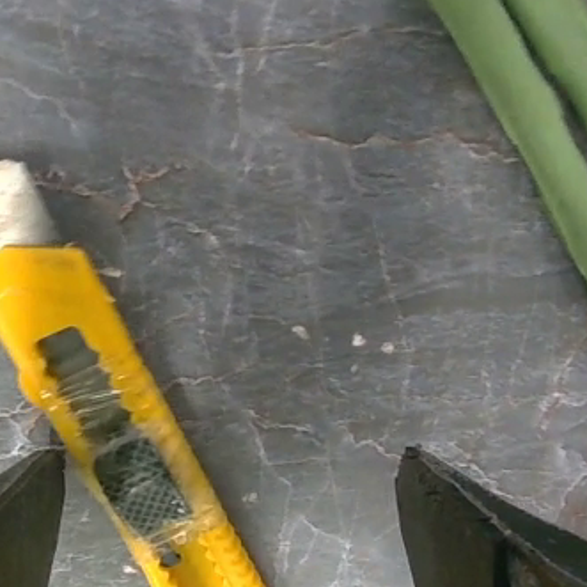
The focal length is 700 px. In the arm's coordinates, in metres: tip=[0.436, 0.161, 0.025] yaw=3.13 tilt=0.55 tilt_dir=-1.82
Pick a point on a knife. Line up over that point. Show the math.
Knife: at (126, 470)
Where the gripper would land: (221, 447)
Gap right in the image ≈ -0.022 m
Gap up in the image ≈ 0.002 m
Image right, in the arm's axes = (cos(yaw), sin(yaw)) = (cos(3.13), sin(3.13)) = (-1.000, 0.012)
Image up, in the arm's axes = (-sin(yaw), cos(yaw)) = (-0.012, -1.000)
Move = gap right × image right + gap up × image up = -0.022 × (-1.000, 0.012) + 0.002 × (-0.012, -1.000) = (0.022, -0.002) m
New position = tip + move = (0.436, 0.161) + (0.022, -0.002) = (0.458, 0.159) m
Distance to move = √(0.022² + (-0.002)²) = 0.022 m
Lined up before the move (within 0.02 m)? 0.022 ≥ 0.02, so no
